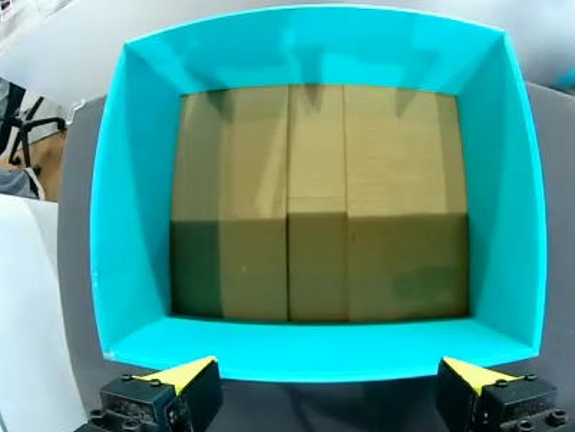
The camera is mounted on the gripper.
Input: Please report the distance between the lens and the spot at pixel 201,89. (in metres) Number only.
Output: 0.360
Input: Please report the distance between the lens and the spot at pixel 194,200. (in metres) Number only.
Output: 0.354
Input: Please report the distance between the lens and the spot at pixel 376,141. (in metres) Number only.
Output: 0.332
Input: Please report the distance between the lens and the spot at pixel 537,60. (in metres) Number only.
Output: 0.755
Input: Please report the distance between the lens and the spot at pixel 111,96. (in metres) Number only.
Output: 0.234
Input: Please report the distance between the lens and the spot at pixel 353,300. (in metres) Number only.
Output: 0.317
